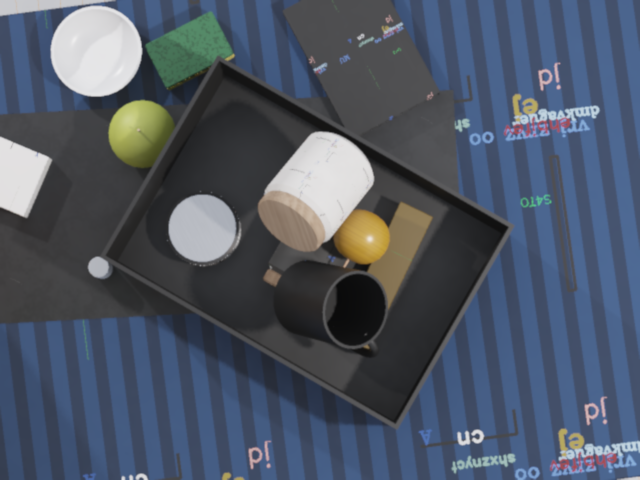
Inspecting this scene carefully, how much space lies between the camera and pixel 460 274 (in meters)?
2.338

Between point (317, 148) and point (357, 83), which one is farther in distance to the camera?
point (357, 83)

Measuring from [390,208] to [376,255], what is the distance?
138 millimetres

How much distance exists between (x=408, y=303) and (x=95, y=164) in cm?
40.0

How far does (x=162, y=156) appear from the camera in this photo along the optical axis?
7.330 feet

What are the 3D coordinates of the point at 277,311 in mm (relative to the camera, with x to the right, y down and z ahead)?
(-47, 79, 2222)

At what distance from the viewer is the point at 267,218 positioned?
2.197 metres

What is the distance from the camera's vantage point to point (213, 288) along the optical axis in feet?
7.684

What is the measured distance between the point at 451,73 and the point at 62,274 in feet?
1.678

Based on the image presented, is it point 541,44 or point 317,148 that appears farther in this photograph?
point 541,44

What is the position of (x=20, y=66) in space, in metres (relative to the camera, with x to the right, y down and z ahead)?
(-0.352, -0.204, 2.364)

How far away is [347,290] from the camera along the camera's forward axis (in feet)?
7.365

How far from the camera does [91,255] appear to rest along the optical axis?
2.350 meters

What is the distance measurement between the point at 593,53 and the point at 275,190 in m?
0.443

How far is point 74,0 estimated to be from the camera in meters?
3.185

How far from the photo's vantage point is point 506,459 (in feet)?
7.640
